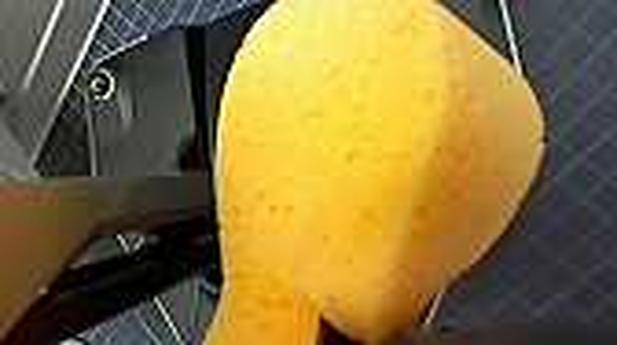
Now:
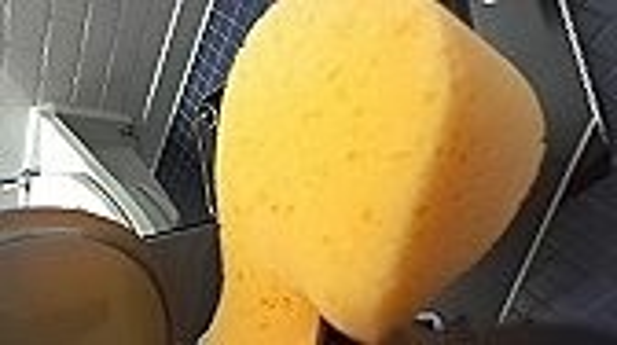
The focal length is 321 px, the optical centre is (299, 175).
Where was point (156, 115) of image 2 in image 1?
[42, 86]
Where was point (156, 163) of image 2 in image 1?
[38, 147]
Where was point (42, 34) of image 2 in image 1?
out of view
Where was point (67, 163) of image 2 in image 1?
out of view
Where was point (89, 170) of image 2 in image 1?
out of view
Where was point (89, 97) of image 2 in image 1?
out of view
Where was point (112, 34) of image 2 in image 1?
out of view
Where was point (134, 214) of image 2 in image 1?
out of view
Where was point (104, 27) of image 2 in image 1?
out of view
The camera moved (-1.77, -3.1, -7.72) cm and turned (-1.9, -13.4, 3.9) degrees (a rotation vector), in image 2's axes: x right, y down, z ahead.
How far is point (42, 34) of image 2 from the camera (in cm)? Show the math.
Same point in image 1: out of view, so can't triangulate
Depth ≈ 76.2 cm
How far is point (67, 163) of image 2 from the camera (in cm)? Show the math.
Same point in image 1: out of view, so can't triangulate
Depth ≈ 81.2 cm
